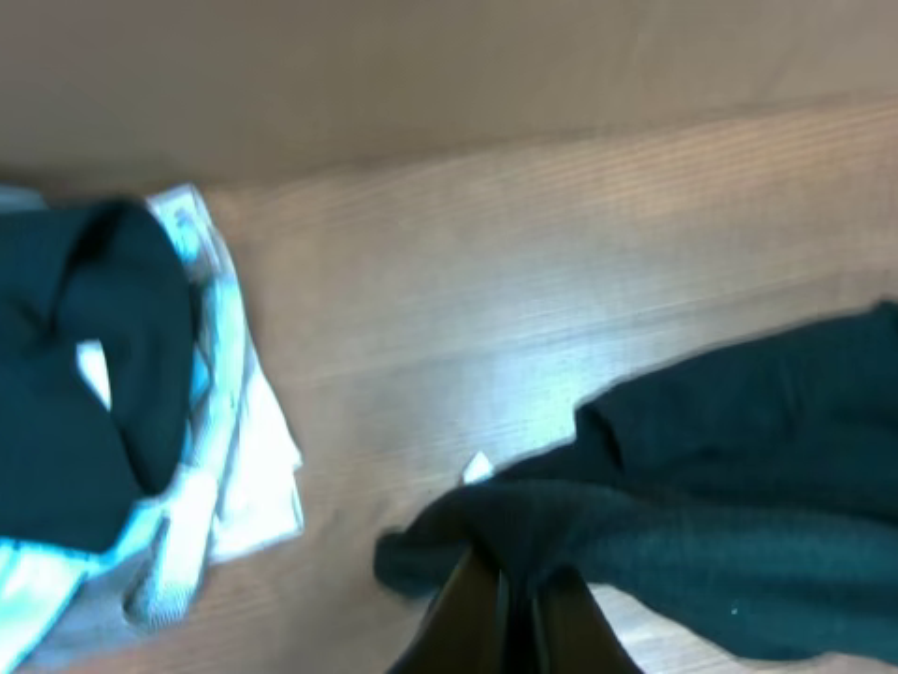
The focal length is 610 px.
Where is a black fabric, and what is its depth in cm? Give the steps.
Pixel: (42, 279)
Opposite edges: (56, 210), (56, 543)
Apparent span = 543 - 210 = 333 px
True span ~ 16.5 cm
Depth = focal length * true span / apparent span = 610 * 16.5 / 333 = 30.2 cm
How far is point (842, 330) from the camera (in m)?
0.469
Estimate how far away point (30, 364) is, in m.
0.295
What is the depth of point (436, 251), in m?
0.468
